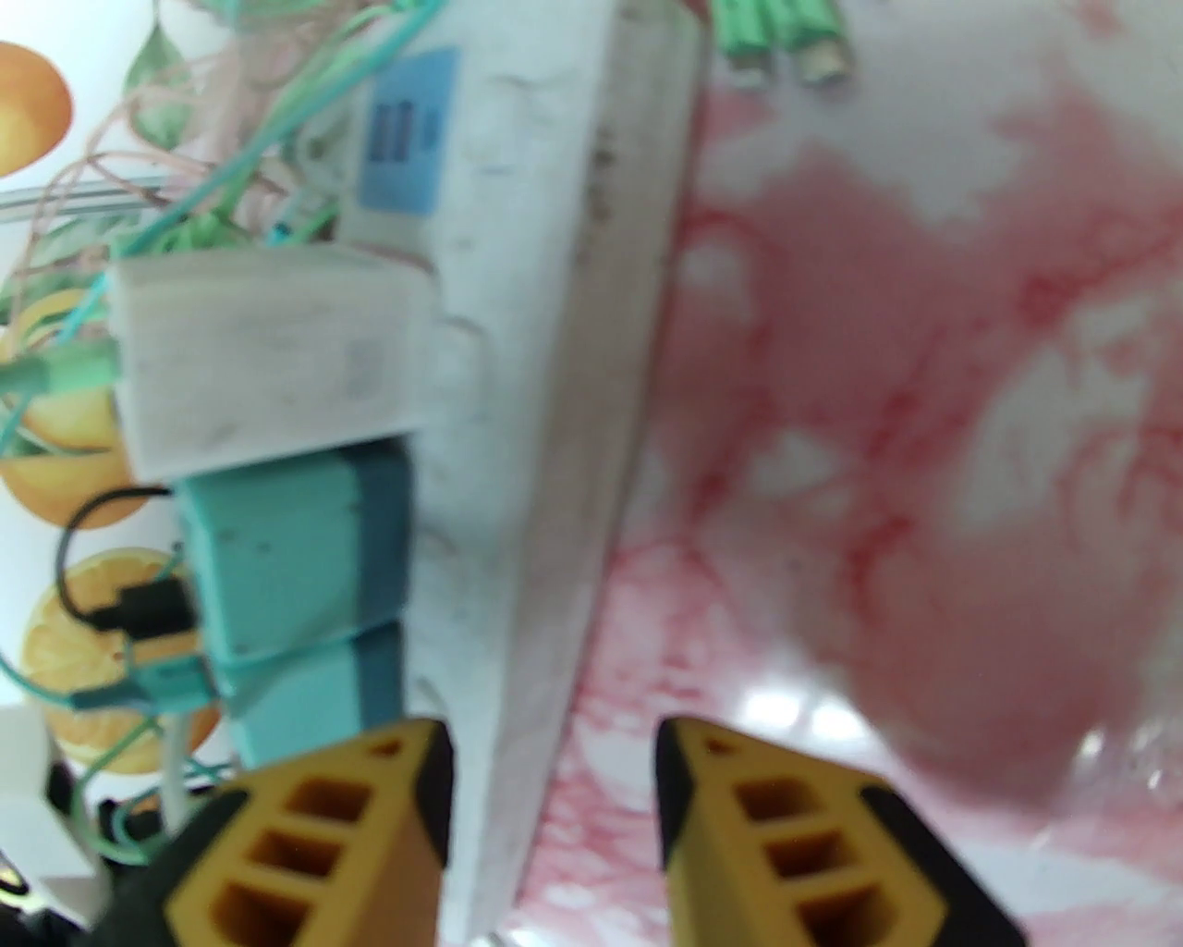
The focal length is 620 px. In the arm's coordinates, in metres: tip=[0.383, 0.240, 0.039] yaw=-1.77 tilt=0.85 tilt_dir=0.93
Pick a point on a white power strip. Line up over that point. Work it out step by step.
White power strip: at (548, 116)
Spot straight below the gripper: (699, 674)
Error right in the picture ≈ -0.007 m
Error up in the picture ≈ 0.099 m
Picture right, in the arm's axes = (cos(yaw), sin(yaw)) = (cos(-1.77), sin(-1.77)) = (-0.198, -0.980)
Picture up, in the arm's axes = (-sin(yaw), cos(yaw)) = (0.980, -0.198)
Move = error right * picture right + error up * picture up = -0.007 * (-0.198, -0.980) + 0.099 * (0.980, -0.198) = (0.098, -0.013) m
Target = tip + move = (0.383, 0.240) + (0.098, -0.013) = (0.481, 0.227) m
Length of the move = sqrt(0.098^2 + (-0.013)^2) = 0.099 m
Lined up already (within 0.02 m)? 0.099 >= 0.02, so no
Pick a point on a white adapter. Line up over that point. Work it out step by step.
White adapter: at (256, 353)
Spot straight below the gripper: (699, 674)
Error right in the picture ≈ -0.035 m
Error up in the picture ≈ 0.064 m
Picture right, in the arm's axes = (cos(yaw), sin(yaw)) = (cos(-1.77), sin(-1.77)) = (-0.198, -0.980)
Picture up, in the arm's axes = (-sin(yaw), cos(yaw)) = (0.980, -0.198)
Move = error right * picture right + error up * picture up = -0.035 * (-0.198, -0.980) + 0.064 * (0.980, -0.198) = (0.070, 0.022) m
Target = tip + move = (0.383, 0.240) + (0.070, 0.022) = (0.453, 0.262) m
Length of the move = sqrt(0.070^2 + 0.022^2) = 0.073 m
Lined up already (within 0.02 m)? 0.073 >= 0.02, so no
